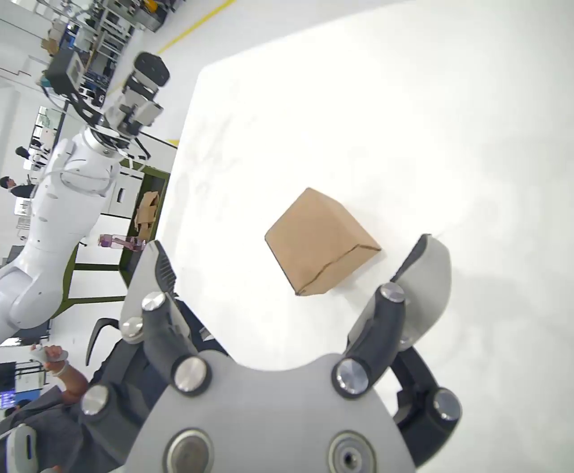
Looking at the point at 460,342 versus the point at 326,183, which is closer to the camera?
the point at 460,342

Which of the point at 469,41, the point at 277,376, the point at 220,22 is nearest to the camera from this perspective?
the point at 277,376

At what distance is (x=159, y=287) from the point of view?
0.09 m

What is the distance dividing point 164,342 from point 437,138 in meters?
0.29

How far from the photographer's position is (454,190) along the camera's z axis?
208mm

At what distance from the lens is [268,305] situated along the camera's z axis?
0.34m

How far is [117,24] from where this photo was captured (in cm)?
361.9

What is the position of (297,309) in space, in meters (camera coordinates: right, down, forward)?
(0.027, 0.123, 0.308)

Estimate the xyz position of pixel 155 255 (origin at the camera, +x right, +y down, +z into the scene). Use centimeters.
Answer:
(-6.2, 1.5, 10.5)

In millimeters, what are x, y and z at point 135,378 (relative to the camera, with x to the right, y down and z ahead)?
(-52, 55, 72)

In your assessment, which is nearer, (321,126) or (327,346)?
(327,346)

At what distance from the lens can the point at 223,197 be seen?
1.479ft

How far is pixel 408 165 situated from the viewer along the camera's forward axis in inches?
9.43

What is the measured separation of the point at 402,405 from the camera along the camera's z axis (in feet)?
0.23

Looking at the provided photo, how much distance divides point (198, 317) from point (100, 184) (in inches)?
13.21

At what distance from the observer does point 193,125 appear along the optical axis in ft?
1.90

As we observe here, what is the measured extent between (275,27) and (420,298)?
73.12 inches

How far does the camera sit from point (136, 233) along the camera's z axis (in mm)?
1069

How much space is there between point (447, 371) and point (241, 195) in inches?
15.21

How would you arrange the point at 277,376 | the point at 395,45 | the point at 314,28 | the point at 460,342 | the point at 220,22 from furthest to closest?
the point at 220,22
the point at 314,28
the point at 395,45
the point at 460,342
the point at 277,376

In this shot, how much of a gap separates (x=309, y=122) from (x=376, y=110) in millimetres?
106

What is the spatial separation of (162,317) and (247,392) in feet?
0.14
